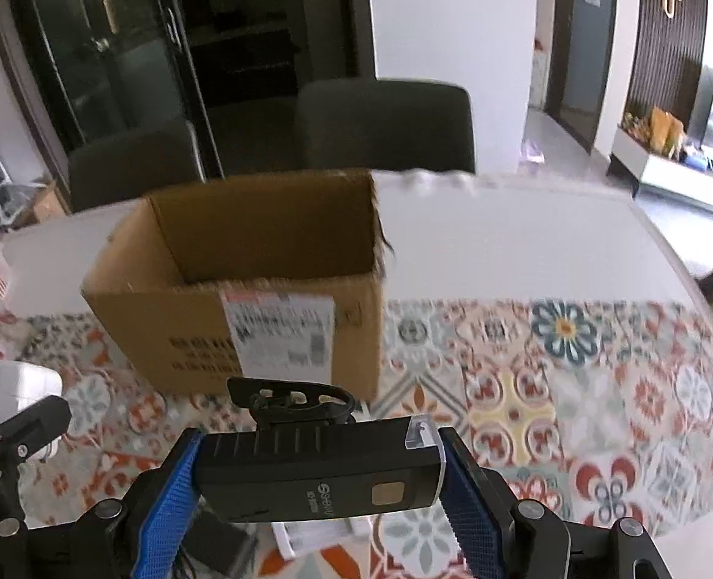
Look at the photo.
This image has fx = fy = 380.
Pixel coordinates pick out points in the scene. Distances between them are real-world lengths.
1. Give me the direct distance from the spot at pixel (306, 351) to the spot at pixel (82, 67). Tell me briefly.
Roughly 1.798 meters in a straight line.
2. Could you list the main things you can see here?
Cardboard box, black device, gripper, table, patterned tablecloth, chairs
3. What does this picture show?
A gripper with blue pads holds a black device with a clip above a table with a colourful tile-patterned covering, where an open cardboard box sits in front of dark chairs.
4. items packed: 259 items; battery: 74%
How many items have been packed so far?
So far, 259 items have been packed.
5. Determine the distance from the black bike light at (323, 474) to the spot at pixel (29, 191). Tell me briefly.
About 2.069 meters, straight-line.
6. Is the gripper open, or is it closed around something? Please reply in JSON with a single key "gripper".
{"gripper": "closed around something"}
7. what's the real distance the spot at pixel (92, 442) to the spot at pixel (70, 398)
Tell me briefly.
Close to 0.079 meters.
